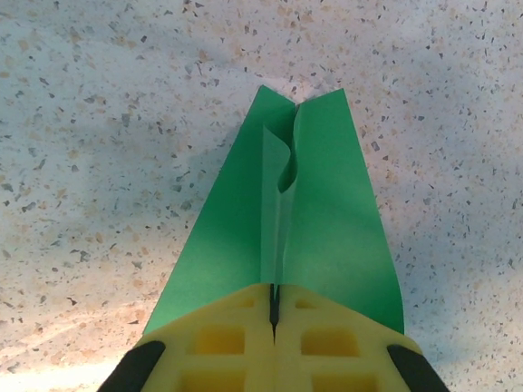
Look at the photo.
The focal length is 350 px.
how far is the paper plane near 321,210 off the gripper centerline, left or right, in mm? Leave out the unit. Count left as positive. -18
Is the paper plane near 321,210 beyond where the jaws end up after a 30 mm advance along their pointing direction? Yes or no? yes
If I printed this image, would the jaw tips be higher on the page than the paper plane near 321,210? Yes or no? no
